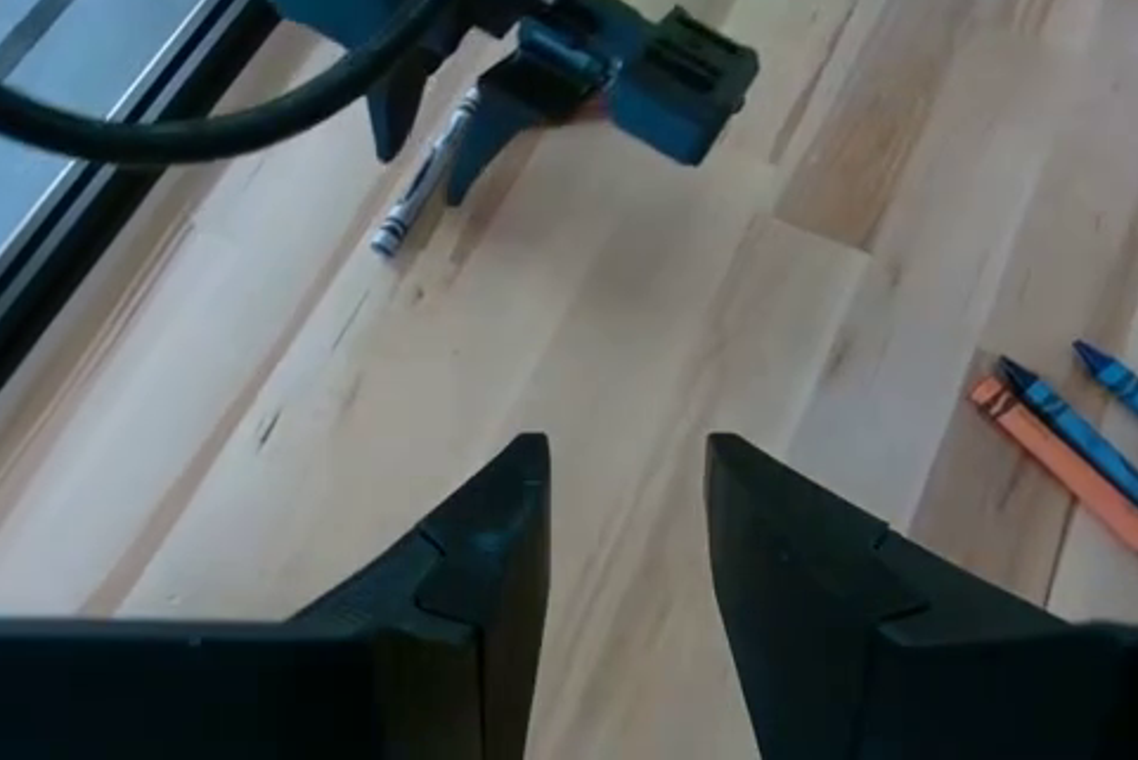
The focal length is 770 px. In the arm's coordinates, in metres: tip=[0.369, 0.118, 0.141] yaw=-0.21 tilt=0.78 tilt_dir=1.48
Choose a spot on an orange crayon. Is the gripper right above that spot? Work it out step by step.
Orange crayon: pixel (1120, 514)
Spot straight below the gripper: (654, 591)
Offset right in the image ≈ 0.144 m
Offset up in the image ≈ 0.019 m
Image right, in the arm's axes = (cos(yaw), sin(yaw)) = (cos(-0.21), sin(-0.21)) = (0.978, -0.208)
Image up, in the arm's axes = (-sin(yaw), cos(yaw)) = (0.208, 0.978)
Move = offset right · image right + offset up · image up = 0.144 · (0.978, -0.208) + 0.019 · (0.208, 0.978) = (0.145, -0.011) m
Goal = tip + move = (0.369, 0.118) + (0.145, -0.011) = (0.514, 0.107) m
Distance to move = √(0.145² + (-0.011)²) = 0.145 m
Lined up (within 0.02 m)? 0.145 ≥ 0.02, so no
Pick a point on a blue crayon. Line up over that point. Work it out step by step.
Blue crayon: pixel (1072, 429)
Spot straight below the gripper: (654, 591)
Offset right in the image ≈ 0.136 m
Offset up in the image ≈ 0.046 m
Image right, in the arm's axes = (cos(yaw), sin(yaw)) = (cos(-0.21), sin(-0.21)) = (0.978, -0.208)
Image up, in the arm's axes = (-sin(yaw), cos(yaw)) = (0.208, 0.978)
Move = offset right · image right + offset up · image up = 0.136 · (0.978, -0.208) + 0.046 · (0.208, 0.978) = (0.143, 0.017) m
Goal = tip + move = (0.369, 0.118) + (0.143, 0.017) = (0.512, 0.135) m
Distance to move = √(0.143² + 0.017²) = 0.144 m
Lined up before the move (within 0.02 m)? 0.144 ≥ 0.02, so no
